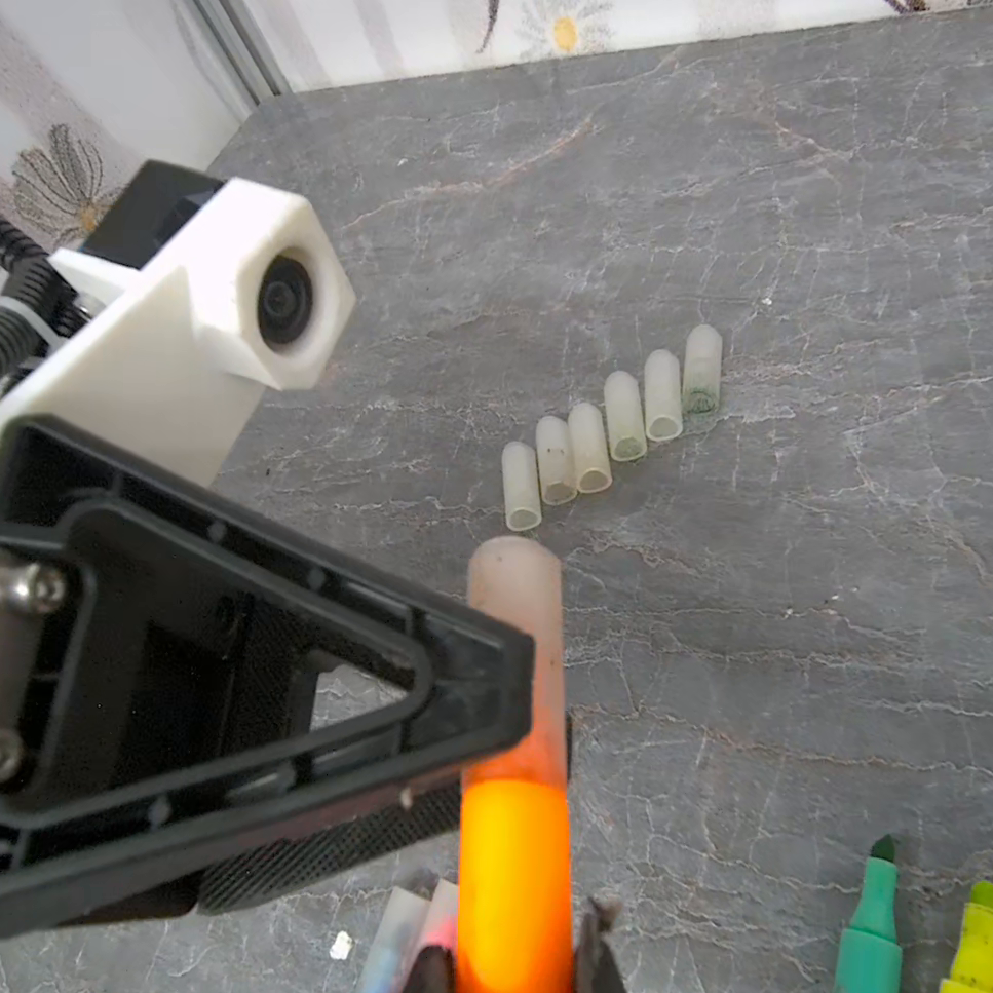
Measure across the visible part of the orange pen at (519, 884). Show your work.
True span: about 1.4 cm
Edge pixels: (458, 884), (570, 884)
Span in pixels = 570 - 458 = 112 px
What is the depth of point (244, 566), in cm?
9.9
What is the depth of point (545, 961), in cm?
8.4
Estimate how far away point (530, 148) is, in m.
0.436
